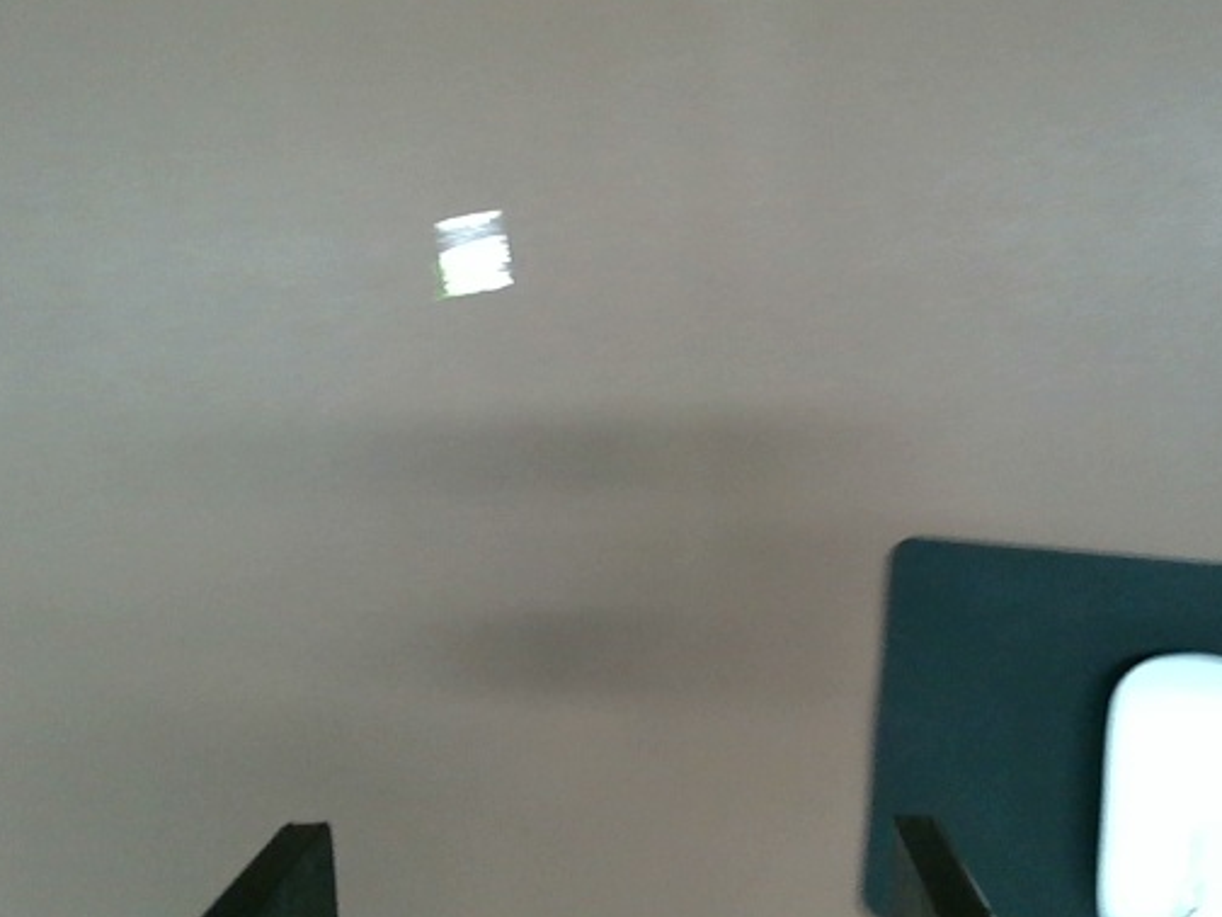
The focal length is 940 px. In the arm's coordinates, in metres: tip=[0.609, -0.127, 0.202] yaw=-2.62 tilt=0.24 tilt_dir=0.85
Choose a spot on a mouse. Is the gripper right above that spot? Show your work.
Mouse: at (1198, 801)
Going straight down, the gripper lands at: (771, 551)
Offset right in the image: about 0.157 m
Offset up in the image: about -0.087 m
Image right, in the arm's axes = (cos(yaw), sin(yaw)) = (cos(-2.62), sin(-2.62)) = (-0.867, -0.498)
Image up, in the arm's axes = (-sin(yaw), cos(yaw)) = (0.498, -0.867)
Move = offset right * image right + offset up * image up = 0.157 * (-0.867, -0.498) + (-0.087) * (0.498, -0.867) = (-0.179, -0.003) m
Target = tip + move = (0.609, -0.127) + (-0.179, -0.003) = (0.430, -0.130) m
Length of the move = sqrt((-0.179)^2 + (-0.003)^2) = 0.179 m
Lined up (within 0.02 m)? 0.179 >= 0.02, so no
